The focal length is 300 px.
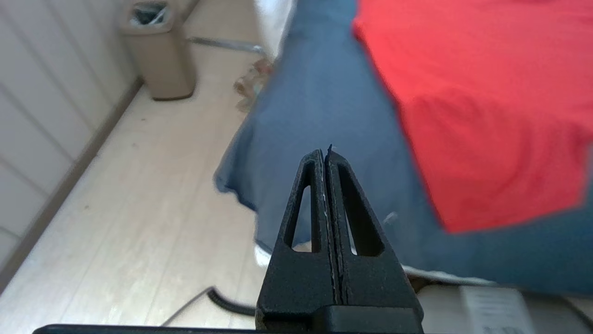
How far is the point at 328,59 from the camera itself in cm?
34.5

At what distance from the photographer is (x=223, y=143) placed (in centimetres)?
99.0

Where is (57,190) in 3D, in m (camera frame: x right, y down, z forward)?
(-0.673, 0.054, 0.848)

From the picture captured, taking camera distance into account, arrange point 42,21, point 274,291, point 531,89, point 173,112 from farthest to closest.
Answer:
point 173,112
point 42,21
point 531,89
point 274,291

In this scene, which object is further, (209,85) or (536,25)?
(209,85)

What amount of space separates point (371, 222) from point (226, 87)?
3.638 feet

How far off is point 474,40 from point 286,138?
0.838 ft

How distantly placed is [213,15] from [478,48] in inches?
51.20

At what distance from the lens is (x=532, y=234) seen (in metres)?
0.338

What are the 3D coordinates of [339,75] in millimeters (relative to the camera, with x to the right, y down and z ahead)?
(48, -106, 332)

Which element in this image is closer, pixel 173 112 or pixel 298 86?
pixel 298 86

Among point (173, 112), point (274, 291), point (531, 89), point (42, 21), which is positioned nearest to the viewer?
point (274, 291)

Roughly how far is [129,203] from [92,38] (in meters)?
0.495

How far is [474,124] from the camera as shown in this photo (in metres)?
0.308

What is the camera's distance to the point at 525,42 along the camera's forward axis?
1.179 feet

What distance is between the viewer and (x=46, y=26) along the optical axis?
2.432 ft

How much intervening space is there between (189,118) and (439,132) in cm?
90.2

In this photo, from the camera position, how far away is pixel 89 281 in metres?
0.753

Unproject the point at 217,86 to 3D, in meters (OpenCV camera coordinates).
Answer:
(-0.290, -0.318, 1.128)

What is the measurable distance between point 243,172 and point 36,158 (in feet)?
2.384

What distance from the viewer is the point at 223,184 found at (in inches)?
16.42

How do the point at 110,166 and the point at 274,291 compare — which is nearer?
the point at 274,291

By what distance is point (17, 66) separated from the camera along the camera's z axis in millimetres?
694
